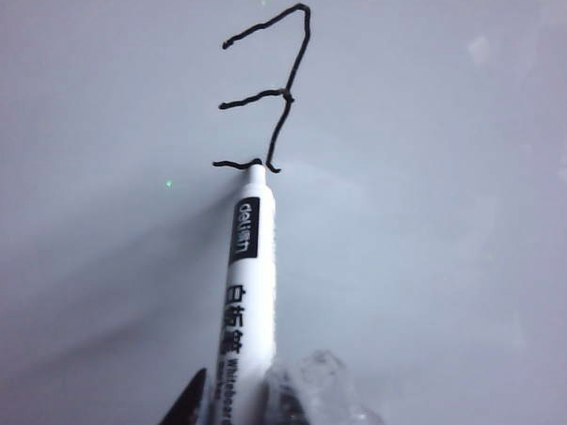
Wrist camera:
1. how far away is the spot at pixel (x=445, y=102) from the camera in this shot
About 14.4cm from the camera.
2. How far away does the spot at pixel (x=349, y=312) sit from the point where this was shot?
18.0cm from the camera.
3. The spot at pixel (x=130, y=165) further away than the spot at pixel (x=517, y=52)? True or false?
true
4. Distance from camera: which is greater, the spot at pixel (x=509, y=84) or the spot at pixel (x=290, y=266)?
The spot at pixel (x=290, y=266) is deeper.
